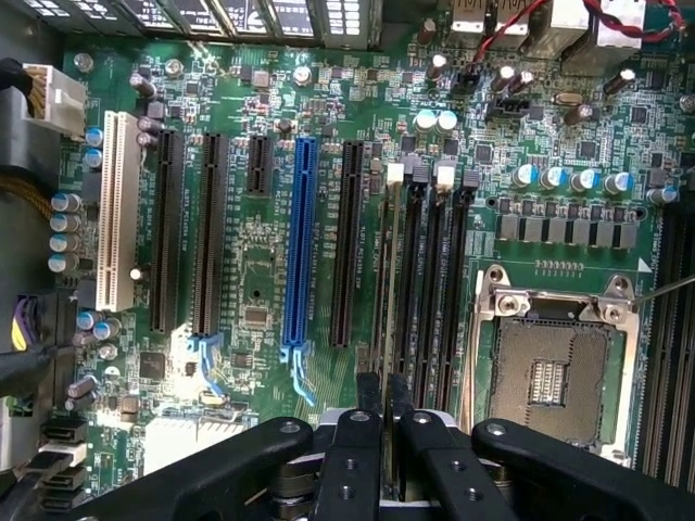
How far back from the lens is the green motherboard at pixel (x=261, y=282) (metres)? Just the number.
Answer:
0.194
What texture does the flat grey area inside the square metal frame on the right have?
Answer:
It has a fine, dotted grid texture.
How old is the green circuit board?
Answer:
Can't tell from the photo
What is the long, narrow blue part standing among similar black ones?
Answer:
An expansion slot
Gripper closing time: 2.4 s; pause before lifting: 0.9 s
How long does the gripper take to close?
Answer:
2.4 s
